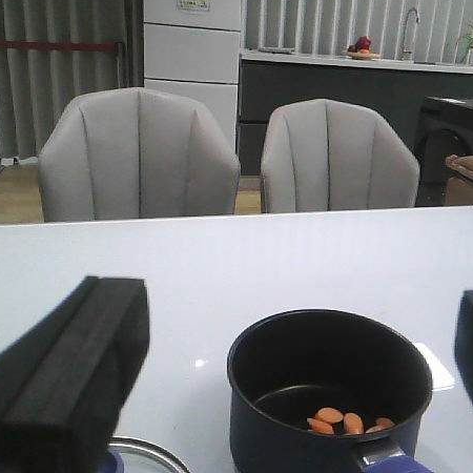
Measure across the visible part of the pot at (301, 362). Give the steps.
Real span ≈ 15.3 cm
Opposite edges: (232, 391), (431, 391)
Span in the image = 431 - 232 = 199 px
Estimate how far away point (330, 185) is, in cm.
153.9
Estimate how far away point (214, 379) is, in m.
0.527
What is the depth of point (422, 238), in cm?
95.3
